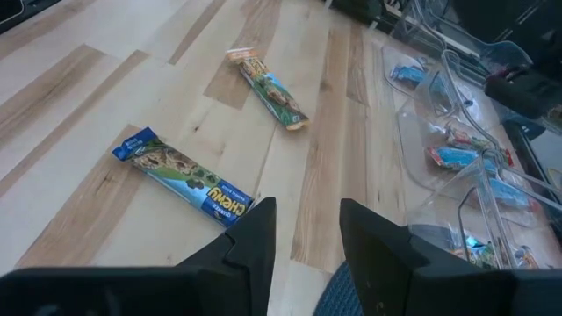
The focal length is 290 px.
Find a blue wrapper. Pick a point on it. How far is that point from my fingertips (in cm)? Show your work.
Where the fingertips would meet: pixel (309, 209), depth ~ 10.9 cm
Blue wrapper: pixel (212, 194), depth ~ 23.8 cm
Ahead = object depth - fingertip depth = 23.8 - 10.9 = 12.9 cm
Right of the fingertips ~ -6.9 cm
Down from the fingertips ~ 1.0 cm
Total distance = sqrt(ahead**2 + right**2 + down**2) = sqrt(12.9**2 + (-6.9)**2 + 1.0**2) = 14.7 cm
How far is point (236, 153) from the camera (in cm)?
29.1
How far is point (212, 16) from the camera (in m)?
0.416
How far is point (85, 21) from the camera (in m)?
0.316
